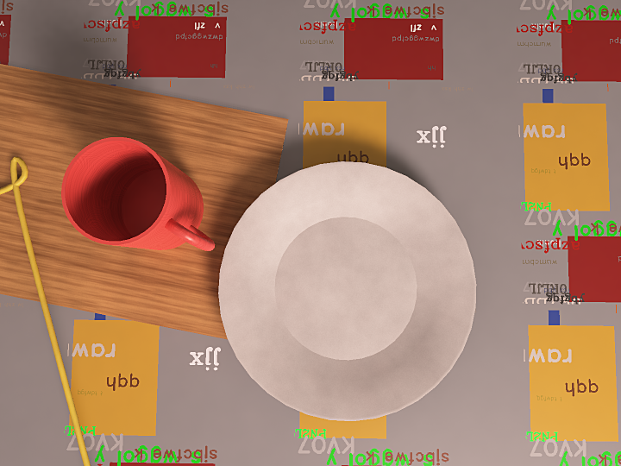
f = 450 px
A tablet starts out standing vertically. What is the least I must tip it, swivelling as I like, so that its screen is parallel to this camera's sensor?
86 deg

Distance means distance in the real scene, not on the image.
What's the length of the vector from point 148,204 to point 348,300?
9 inches

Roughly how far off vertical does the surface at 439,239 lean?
65 deg

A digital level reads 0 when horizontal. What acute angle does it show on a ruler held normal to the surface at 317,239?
90 deg

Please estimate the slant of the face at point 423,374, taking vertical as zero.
66 deg

